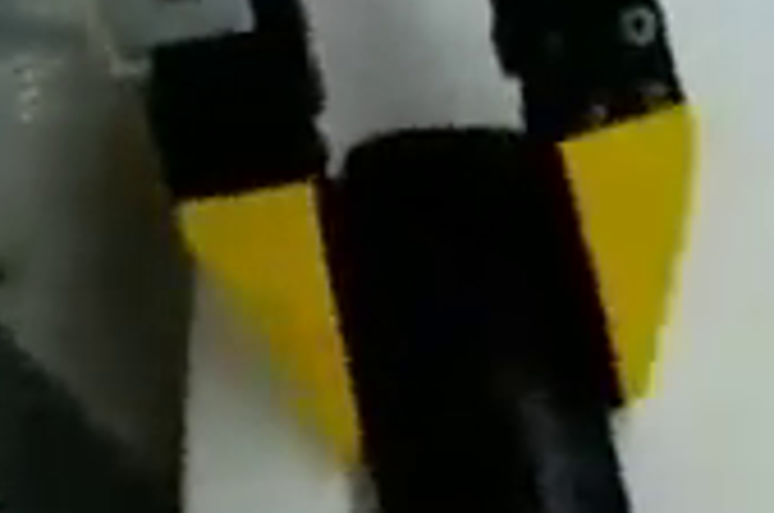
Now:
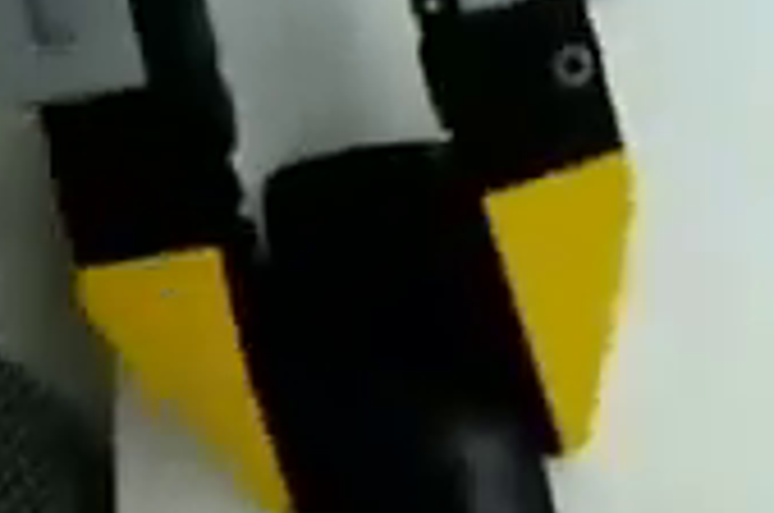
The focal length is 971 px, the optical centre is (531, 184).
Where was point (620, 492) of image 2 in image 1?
[683, 454]
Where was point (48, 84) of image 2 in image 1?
[160, 30]
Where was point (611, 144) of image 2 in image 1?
[674, 97]
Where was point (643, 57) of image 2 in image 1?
[698, 62]
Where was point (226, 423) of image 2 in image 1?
[308, 367]
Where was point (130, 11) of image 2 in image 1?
out of view
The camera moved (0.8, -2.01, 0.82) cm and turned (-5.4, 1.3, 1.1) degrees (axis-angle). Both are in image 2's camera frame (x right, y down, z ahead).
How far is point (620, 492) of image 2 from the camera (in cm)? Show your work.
Match in image 1: (683, 454)
Lens distortion: too large to triangulate
Depth by eye: about 15.1 cm
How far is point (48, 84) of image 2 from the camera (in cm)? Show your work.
Match in image 1: (160, 30)
Lens distortion: too large to triangulate
Depth by eye: about 10.8 cm
